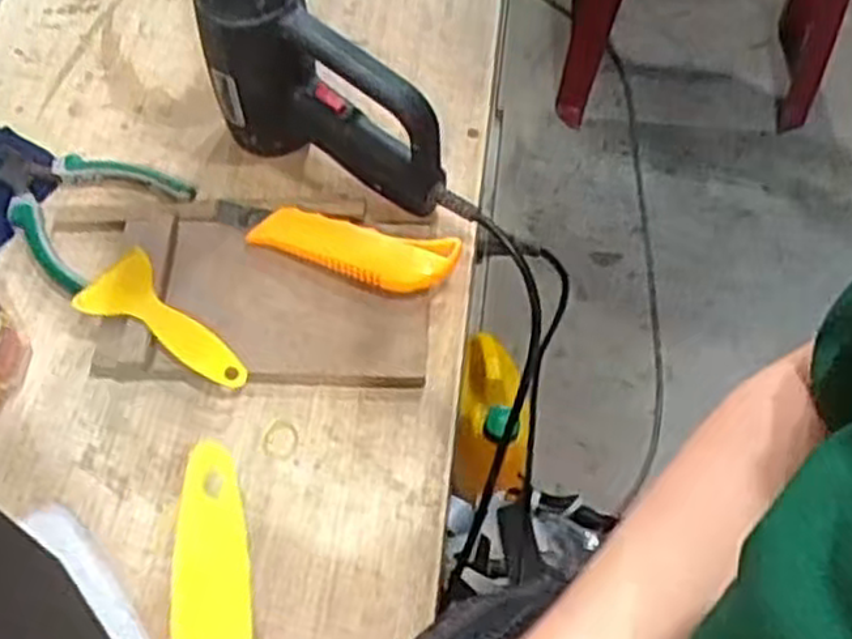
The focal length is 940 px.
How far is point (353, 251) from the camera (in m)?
0.587
